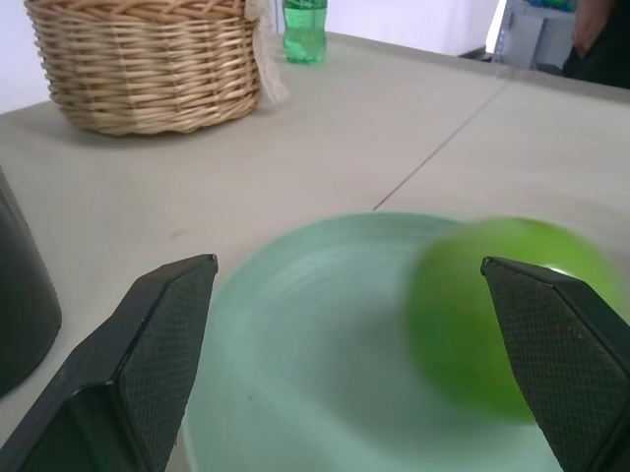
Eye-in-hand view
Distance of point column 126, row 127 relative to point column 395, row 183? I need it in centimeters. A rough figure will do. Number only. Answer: 25
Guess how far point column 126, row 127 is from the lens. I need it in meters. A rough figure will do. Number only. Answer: 0.35
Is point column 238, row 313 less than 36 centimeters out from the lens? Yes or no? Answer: yes
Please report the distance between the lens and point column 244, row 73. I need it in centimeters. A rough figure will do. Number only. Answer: 38
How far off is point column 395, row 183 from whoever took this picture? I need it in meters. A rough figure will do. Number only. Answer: 0.30
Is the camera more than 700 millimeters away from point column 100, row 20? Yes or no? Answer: no
